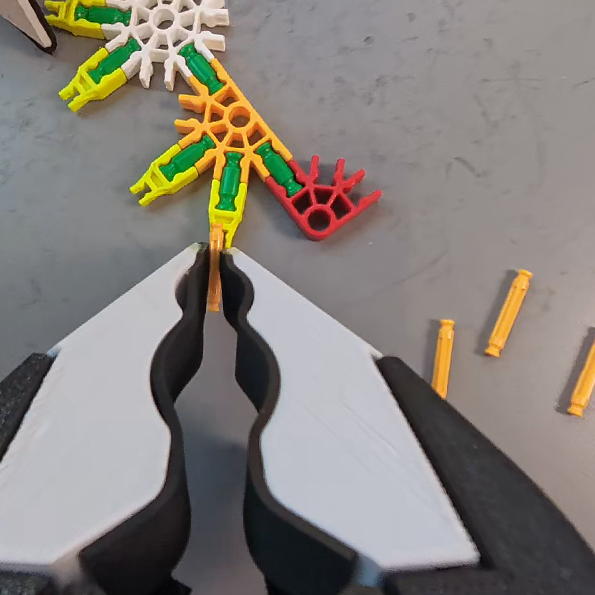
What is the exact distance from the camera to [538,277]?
165 millimetres

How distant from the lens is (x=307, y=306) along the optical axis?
0.112 meters

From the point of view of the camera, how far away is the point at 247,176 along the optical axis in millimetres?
156

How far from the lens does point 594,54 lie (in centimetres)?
17.2

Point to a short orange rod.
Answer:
(214,279)

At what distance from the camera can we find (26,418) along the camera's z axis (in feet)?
0.253

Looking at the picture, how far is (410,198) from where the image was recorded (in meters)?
0.164

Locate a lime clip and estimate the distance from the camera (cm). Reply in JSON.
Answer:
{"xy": [224, 218], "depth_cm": 15.4}

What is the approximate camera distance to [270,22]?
16.6 centimetres

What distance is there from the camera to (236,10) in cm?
16.5
